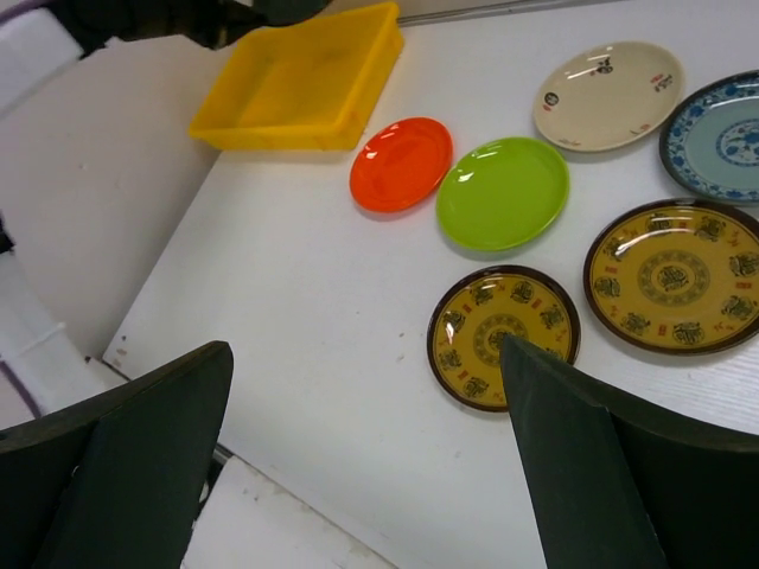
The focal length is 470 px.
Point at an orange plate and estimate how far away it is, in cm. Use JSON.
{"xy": [401, 165], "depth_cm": 63.0}
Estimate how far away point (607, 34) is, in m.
0.562
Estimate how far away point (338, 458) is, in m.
0.502
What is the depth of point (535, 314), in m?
0.461
